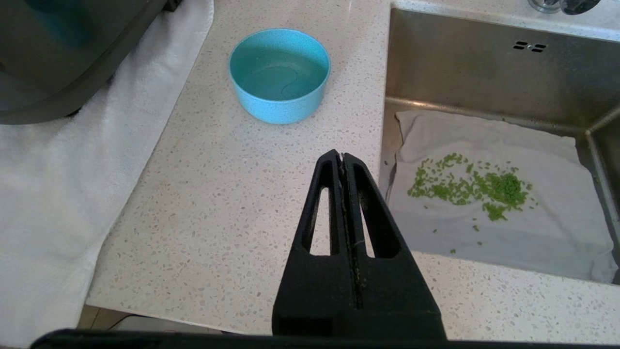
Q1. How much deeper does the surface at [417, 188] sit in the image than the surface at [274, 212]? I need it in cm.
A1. 25.3 cm

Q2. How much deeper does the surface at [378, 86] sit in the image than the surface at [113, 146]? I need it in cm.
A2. 6.6 cm

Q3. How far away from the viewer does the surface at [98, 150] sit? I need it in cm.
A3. 33.8 cm

